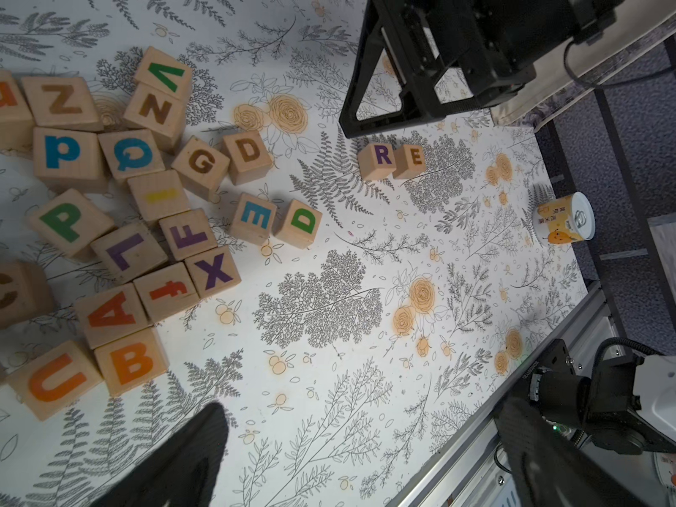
distance camera the surface at <631, 393>
[millimeters] Leave out the unit. -> 284
When you look at this picture and think about how far things are from the camera, which would you say is nearer, the surface at <487, 216> or the surface at <457, 490>? -> surface at <457, 490>
At what distance from the camera does the surface at <151, 470> appear? [millimeters] Leave out the unit. -> 75
Please verify whether the lens is less than 340 millimeters from the surface at <246, 468>. Reply YES or NO. -> YES
Would you say the surface at <564, 177> is behind the surface at <395, 297>, depth-wise, from the camera's view? Reply YES or NO. -> YES
